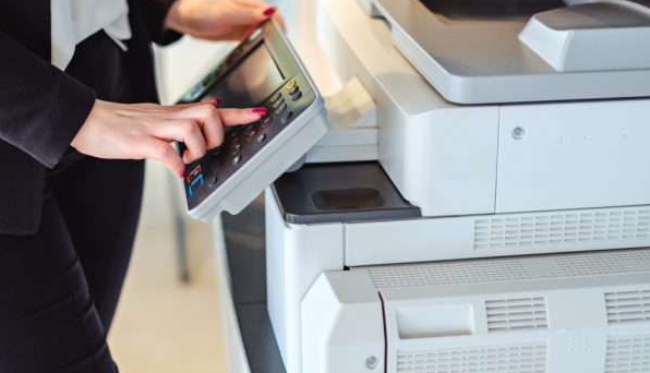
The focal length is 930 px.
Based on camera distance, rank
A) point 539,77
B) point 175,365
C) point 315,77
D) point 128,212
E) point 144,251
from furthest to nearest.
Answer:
point 144,251
point 175,365
point 315,77
point 128,212
point 539,77

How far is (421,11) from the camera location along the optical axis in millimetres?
1052

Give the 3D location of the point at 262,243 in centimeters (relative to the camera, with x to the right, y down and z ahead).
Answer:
(-8, 8, 123)

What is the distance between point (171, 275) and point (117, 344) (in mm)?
325

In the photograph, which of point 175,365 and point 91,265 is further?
point 175,365

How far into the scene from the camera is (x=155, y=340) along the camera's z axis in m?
2.03

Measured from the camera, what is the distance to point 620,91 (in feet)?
2.76

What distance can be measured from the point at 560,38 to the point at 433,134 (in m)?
0.14

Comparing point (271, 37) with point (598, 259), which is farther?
point (271, 37)

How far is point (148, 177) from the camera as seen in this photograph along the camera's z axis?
2.90 m

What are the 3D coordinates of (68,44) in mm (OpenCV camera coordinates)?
(-254, -141, 922)

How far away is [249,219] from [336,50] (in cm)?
27

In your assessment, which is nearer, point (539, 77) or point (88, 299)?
point (539, 77)

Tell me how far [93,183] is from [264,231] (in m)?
0.27

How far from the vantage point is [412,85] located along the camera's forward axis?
0.90 metres

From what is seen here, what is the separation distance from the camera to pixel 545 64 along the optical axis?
0.85m

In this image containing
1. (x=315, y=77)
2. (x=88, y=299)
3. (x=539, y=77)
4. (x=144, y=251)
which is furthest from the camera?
(x=144, y=251)

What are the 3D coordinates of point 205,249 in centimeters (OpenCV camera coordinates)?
(-31, 16, 245)

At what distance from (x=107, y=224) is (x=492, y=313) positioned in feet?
1.67

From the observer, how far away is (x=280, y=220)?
0.87 meters

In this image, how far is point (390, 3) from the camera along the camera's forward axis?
3.56 ft

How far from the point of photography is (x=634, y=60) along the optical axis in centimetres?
84

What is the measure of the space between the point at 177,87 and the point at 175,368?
6.20ft
